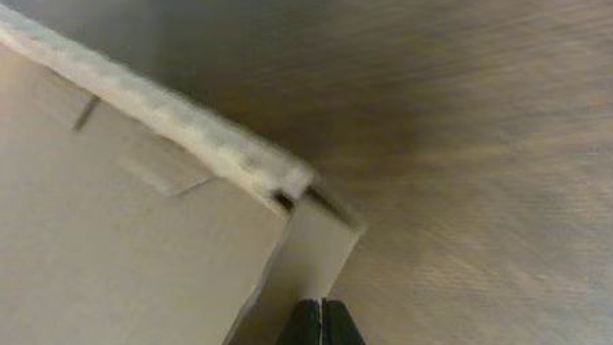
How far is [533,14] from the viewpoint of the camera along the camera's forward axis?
12.3cm

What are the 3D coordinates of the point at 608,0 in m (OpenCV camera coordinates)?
(0.081, -0.046, 0.113)

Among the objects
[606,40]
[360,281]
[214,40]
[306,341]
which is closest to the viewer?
[306,341]

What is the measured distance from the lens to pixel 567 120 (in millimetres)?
121

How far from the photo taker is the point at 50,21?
258 millimetres

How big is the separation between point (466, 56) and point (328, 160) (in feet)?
0.199

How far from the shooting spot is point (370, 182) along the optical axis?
0.156m

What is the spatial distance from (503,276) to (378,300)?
0.146 feet

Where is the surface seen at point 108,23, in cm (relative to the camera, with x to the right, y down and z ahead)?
(-10.3, -7.7, 22.9)

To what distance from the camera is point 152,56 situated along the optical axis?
21.2 centimetres

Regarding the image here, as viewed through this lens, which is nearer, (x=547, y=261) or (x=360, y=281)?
(x=547, y=261)

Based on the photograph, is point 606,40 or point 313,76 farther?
point 313,76

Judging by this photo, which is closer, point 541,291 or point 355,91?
point 541,291

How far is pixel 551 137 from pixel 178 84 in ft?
0.510

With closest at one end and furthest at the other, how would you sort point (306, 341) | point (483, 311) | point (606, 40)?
point (306, 341) → point (606, 40) → point (483, 311)

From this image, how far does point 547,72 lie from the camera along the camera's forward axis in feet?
0.401

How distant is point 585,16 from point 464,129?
0.045m

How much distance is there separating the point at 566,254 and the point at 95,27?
23.9cm

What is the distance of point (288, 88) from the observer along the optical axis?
0.171 metres

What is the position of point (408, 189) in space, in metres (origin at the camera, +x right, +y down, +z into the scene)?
(0.035, 0.006, 0.148)

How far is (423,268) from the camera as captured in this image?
148 millimetres

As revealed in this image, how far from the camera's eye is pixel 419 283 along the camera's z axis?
0.490ft

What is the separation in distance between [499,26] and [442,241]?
2.72 inches
